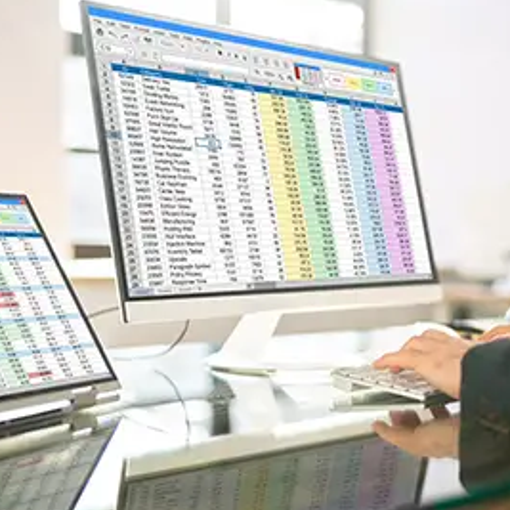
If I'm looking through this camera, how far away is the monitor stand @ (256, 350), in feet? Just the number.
7.9

